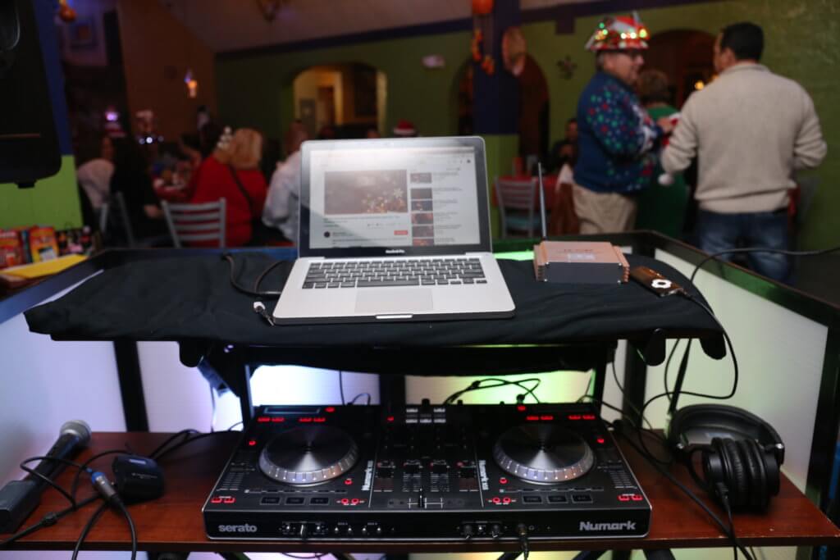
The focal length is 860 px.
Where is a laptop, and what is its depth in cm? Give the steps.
Location: (394, 234)
Edge pixels: (299, 246), (488, 220)
Span in pixels = √((488 − 299)² + (246 − 220)²) = 191 px
Real span ≈ 30.4 cm
Distance from the camera = focal length × real span / span in pixels = 860 × 30.4 / 191 = 136.9 cm
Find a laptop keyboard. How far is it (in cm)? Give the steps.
Location: (394, 272)
Edge pixels: (307, 275), (483, 270)
Span in pixels = √((483 − 307)² + (275 − 270)²) = 176 px
Real span ≈ 26.3 cm
Distance from the camera = focal length × real span / span in pixels = 860 × 26.3 / 176 = 128.5 cm
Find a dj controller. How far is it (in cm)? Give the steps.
Location: (427, 475)
Edge pixels: (219, 479), (632, 475)
Span in pixels = √((632 − 219)² + (479 − 475)²) = 413 px
Real span ≈ 57.9 cm
Distance from the camera = focal length × real span / span in pixels = 860 × 57.9 / 413 = 120.6 cm
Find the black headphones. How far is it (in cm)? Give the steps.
Location: (729, 453)
Edge pixels: (677, 411), (778, 492)
Span in pixels = √((778 − 677)² + (492 − 411)²) = 129 px
Real span ≈ 18.2 cm
Distance from the camera = focal length × real span / span in pixels = 860 × 18.2 / 129 = 121.3 cm
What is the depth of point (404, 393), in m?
1.739
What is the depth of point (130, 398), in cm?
168.5
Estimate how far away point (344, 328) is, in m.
1.123
